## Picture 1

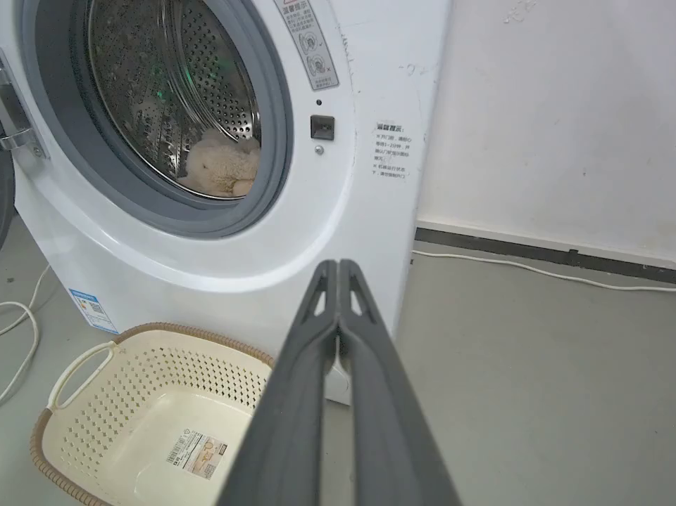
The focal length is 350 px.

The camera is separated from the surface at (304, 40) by twenty-eight centimetres.
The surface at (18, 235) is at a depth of ninety-seven centimetres.
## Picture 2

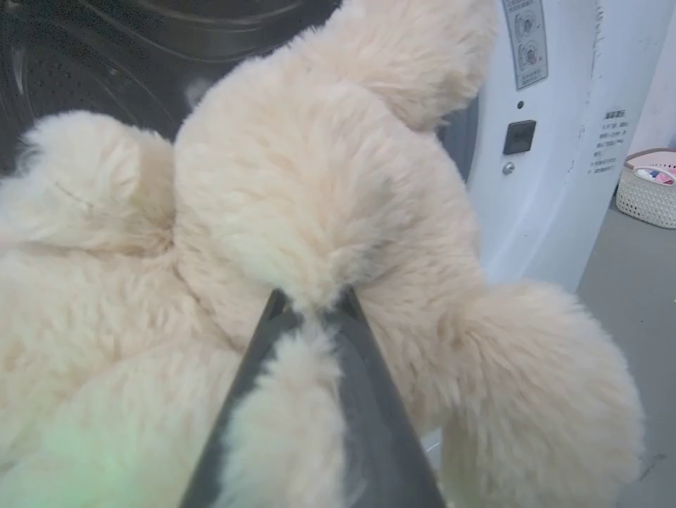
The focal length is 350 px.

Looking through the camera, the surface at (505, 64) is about twenty-one centimetres away.
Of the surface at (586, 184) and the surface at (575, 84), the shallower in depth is the surface at (575, 84).
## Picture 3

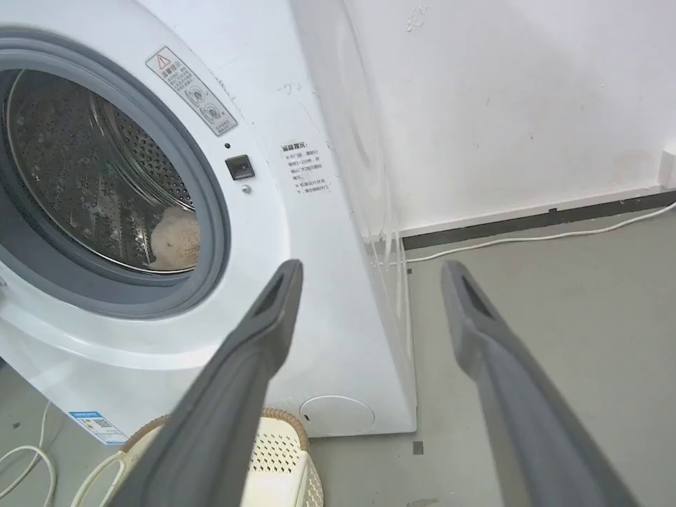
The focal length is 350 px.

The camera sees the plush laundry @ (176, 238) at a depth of sixty centimetres.
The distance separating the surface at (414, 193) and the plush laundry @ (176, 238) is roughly fifty-six centimetres.
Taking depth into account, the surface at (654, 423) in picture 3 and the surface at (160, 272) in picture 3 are seventy-six centimetres apart.
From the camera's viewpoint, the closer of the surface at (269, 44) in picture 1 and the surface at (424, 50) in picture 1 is the surface at (424, 50) in picture 1.
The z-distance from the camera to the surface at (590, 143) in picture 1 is seventy-one centimetres.
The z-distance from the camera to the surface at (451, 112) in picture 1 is seventy-five centimetres.
